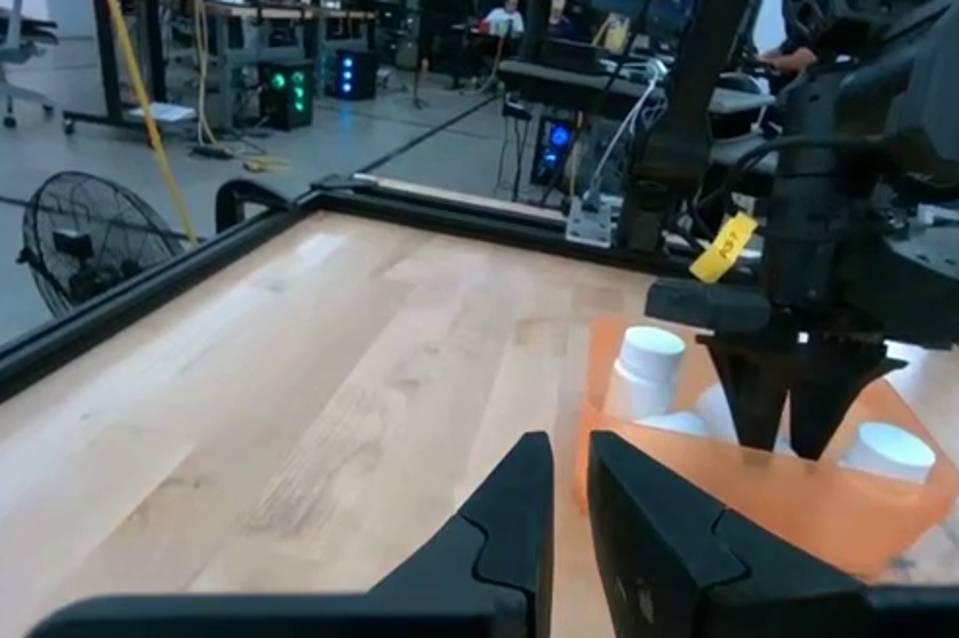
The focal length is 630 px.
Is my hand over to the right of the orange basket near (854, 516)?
no
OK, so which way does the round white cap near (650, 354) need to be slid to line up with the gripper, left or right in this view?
left
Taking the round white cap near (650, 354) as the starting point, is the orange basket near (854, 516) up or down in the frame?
down
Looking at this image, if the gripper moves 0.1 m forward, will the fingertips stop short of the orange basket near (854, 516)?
yes
